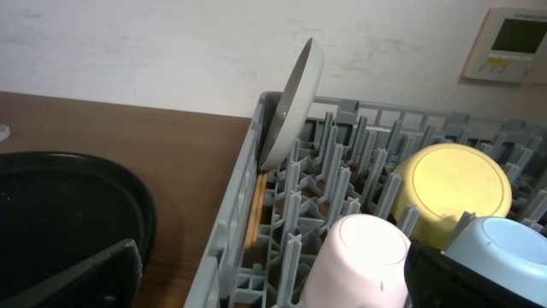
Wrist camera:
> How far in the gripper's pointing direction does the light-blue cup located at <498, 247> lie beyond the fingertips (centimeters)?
Close to 7.4 centimeters.
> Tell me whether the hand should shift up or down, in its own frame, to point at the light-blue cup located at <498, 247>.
For pointing at the light-blue cup located at <498, 247>, the required vertical shift in gripper coordinates is down.
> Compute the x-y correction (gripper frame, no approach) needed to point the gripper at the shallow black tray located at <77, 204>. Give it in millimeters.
Move the gripper 242 millimeters left and 129 millimeters down.
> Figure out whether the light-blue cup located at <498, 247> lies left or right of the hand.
I'm going with right.
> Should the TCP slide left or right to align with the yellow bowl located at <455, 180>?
Confirmed: right.
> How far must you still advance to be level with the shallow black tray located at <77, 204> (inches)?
8.3 inches forward.
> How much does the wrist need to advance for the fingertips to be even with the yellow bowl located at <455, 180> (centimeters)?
Around 17.6 centimeters forward.
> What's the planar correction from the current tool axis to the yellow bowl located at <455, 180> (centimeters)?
In the end effector's frame, pointing the fingers straight at the yellow bowl located at <455, 180> calls for a shift of 18.8 centimeters right and 7.2 centimeters down.
